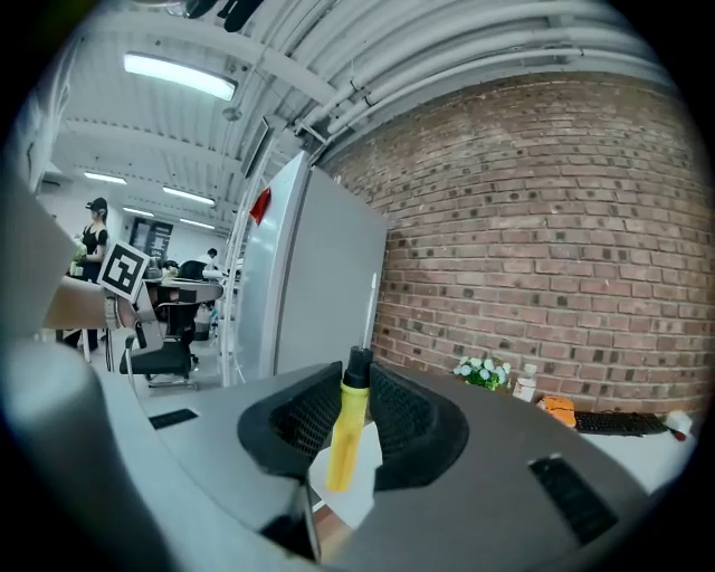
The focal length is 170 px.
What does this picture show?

It shows a wide, rounded view from a gripper grasping a yellow-handled tool in a bright indoor workspace with a brick wall.

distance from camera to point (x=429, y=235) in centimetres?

76.6 cm

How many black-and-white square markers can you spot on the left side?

There is one black-and-white square marker on the left.

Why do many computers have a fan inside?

The fan moves air through the computer to keep its parts from overheating.

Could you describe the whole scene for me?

A gripper with dark, textured fingers holds a yellow-handled tool in front of a brick wall and a tall grey cabinet-like object. On the right are some pale flowers, a white bottle, an orange item and a black keyboard. On the left, a room with bright ceiling lights opens up, with an office chair and a person in a black cap.

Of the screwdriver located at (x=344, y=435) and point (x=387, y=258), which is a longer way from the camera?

point (x=387, y=258)

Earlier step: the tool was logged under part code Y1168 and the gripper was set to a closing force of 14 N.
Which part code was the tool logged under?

The tool was logged under part code Y1168.

